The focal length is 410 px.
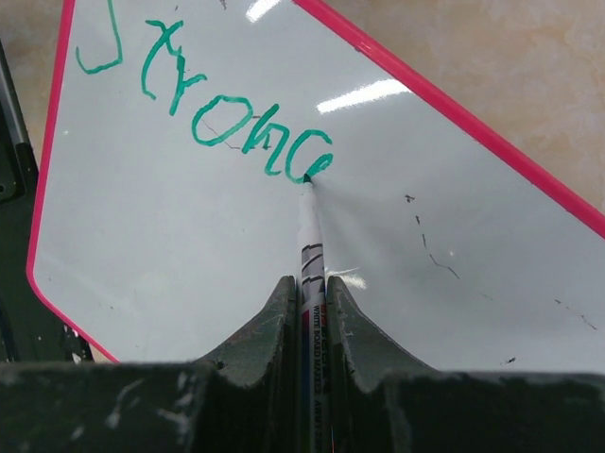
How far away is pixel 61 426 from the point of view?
3.2 cm

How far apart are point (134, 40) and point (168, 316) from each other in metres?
0.163

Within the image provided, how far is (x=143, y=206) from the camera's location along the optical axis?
23.5cm

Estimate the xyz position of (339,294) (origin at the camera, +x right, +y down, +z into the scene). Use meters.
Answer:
(0.011, 0.020, 0.116)

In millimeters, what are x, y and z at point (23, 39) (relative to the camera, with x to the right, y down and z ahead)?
(-264, -178, 400)

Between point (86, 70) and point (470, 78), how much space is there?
0.306m

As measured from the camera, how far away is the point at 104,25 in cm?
19.7

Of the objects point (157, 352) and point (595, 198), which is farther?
point (595, 198)

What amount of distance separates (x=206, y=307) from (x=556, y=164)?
318mm

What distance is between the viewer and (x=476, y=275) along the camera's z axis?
16.5 cm

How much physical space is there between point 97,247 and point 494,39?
0.372 m

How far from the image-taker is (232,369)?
6.7 cm

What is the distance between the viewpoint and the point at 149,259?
0.252 metres

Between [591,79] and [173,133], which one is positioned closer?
[173,133]

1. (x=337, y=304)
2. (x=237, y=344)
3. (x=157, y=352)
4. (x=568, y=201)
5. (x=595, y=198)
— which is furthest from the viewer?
(x=595, y=198)

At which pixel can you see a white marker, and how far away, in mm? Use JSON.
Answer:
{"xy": [311, 255], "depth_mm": 146}

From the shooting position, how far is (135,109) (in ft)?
0.686

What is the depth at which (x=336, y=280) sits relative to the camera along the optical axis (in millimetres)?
131
